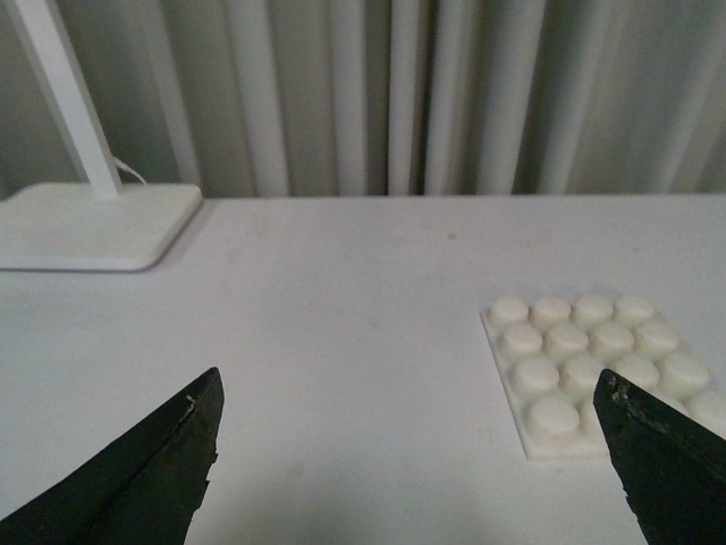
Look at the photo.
Estimate depth: point column 118, row 332. [m]
Answer:
0.347
Work out whether point column 301, row 225 or point column 197, row 332 is the more distant one.
Answer:
point column 301, row 225
Please give distance of point column 301, row 225 from point column 118, row 332. [m]
Answer:
0.214
If I drew a straight line from point column 149, row 278 to point column 330, row 64, how long would it be (m)?
Answer:
0.303
Judging by depth only, is point column 171, row 53 nearer to the viewer than point column 149, row 278? Answer yes or no.
Answer:
no
How far back from point column 570, row 357 is point column 330, row 64 along the optical axis (m)?
Answer:
0.182
What's the 3D distance point column 171, row 53 to point column 197, row 332 (m)?
Answer:
0.328
